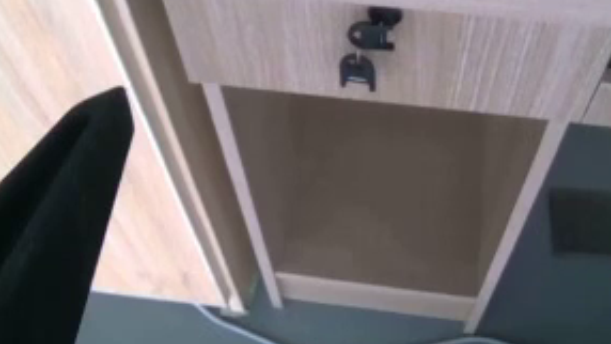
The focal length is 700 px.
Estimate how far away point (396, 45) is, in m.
0.468
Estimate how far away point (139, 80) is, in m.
0.548
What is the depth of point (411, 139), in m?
1.022
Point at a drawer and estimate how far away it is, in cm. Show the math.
Position in the image: (471, 63)
Edges: (176, 34), (595, 75)
Size in pixels = sqrt((595 - 176)^2 + (75 - 34)^2) = 421 px
Real size ≈ 28.9 cm
Depth = focal length * real size / size in pixels = 700 * 28.9 / 421 = 48.1 cm
